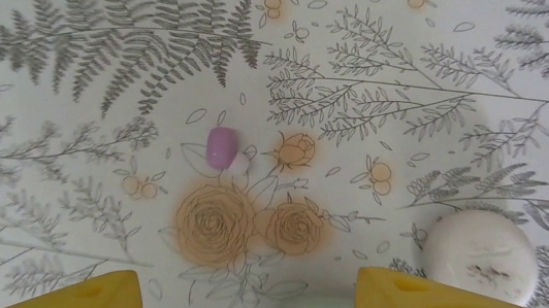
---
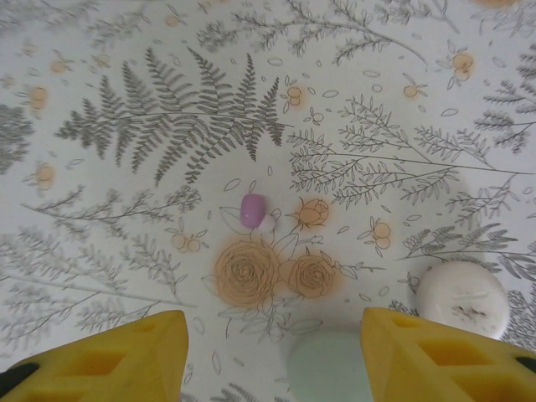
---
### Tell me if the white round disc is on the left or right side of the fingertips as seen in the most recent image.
right

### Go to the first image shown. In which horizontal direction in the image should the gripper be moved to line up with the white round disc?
right

